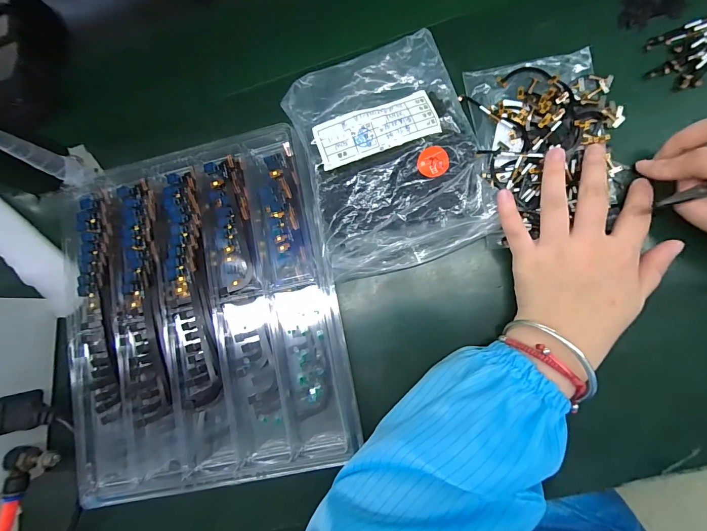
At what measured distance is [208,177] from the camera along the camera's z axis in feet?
0.933

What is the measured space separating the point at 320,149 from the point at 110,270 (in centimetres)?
20.3

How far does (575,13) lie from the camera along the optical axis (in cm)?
26.9

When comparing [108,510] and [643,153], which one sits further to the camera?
[108,510]

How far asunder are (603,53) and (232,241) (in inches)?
13.22

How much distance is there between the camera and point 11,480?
26.5cm

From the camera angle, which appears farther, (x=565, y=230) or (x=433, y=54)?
(x=433, y=54)

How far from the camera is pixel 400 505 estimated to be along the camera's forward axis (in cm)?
19.4

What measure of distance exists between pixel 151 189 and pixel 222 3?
712mm

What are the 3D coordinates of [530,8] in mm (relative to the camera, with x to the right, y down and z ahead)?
(149, -216, 278)

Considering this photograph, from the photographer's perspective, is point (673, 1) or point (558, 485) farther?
point (673, 1)

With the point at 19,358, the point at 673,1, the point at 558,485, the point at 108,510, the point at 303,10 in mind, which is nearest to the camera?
the point at 558,485

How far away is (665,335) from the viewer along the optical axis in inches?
9.62

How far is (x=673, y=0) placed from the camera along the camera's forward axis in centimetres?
25.8

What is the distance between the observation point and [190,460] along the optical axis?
26.1 centimetres

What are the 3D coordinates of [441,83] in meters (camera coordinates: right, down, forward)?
(0.071, -0.148, 0.268)

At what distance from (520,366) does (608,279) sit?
0.264 ft

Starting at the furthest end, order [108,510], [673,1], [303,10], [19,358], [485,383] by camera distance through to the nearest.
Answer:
[303,10]
[19,358]
[108,510]
[673,1]
[485,383]

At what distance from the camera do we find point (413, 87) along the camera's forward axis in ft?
0.883

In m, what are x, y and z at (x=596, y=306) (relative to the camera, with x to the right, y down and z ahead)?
(0.152, 0.026, 0.207)

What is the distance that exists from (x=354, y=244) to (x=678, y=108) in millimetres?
268

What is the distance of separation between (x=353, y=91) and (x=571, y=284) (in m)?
0.230

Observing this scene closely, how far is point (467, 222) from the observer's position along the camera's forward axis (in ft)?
0.831
